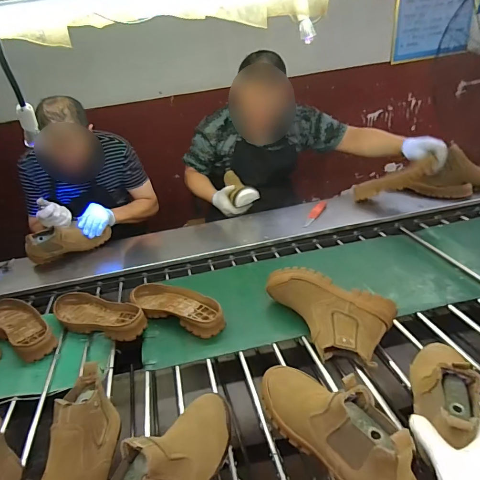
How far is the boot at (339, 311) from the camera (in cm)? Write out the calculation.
Opposite edges: (266, 280), (390, 327)
Physical size ≈ 28.4 cm
Size in the image = √((390 − 266)² + (327 − 280)²) = 133 px
Focal length ≈ 360 px
Depth = focal length × physical size / size in the image = 360 × 28.4 / 133 = 76.9 cm
